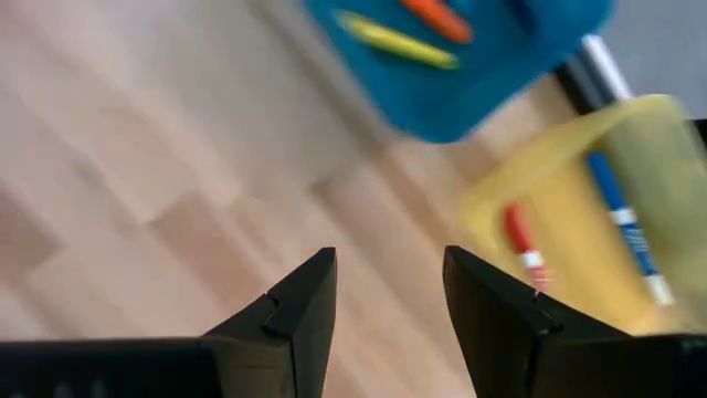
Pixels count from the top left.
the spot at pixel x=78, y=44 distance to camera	0.206 m
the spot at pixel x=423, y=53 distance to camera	0.226 m
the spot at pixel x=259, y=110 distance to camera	0.224 m
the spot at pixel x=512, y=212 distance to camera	0.250 m
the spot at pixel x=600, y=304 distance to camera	0.271 m
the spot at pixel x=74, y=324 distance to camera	0.221 m
